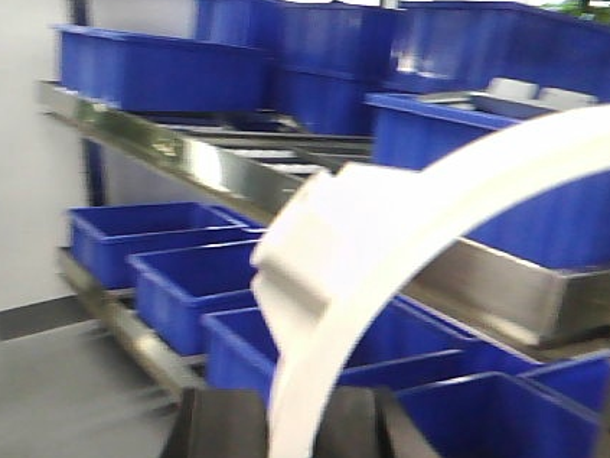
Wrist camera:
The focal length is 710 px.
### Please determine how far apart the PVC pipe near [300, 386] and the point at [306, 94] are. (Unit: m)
1.81 meters.

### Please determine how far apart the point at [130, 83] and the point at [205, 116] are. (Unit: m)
0.24 meters.

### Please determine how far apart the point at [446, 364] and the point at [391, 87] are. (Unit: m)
0.63 meters.

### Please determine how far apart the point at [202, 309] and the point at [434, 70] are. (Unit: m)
0.75 meters.

